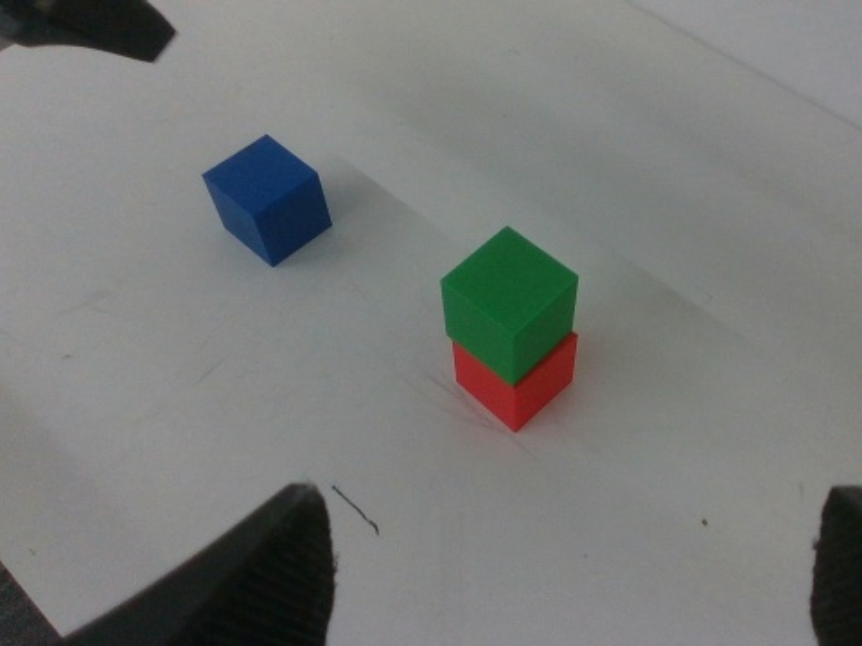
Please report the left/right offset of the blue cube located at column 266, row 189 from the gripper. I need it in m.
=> 0.172 metres to the left, approximately.
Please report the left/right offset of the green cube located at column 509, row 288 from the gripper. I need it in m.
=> 0.021 metres to the left, approximately.
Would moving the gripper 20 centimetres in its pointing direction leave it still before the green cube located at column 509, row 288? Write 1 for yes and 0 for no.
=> 1
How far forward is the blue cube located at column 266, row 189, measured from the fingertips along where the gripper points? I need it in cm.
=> I'd say 39.1 centimetres.
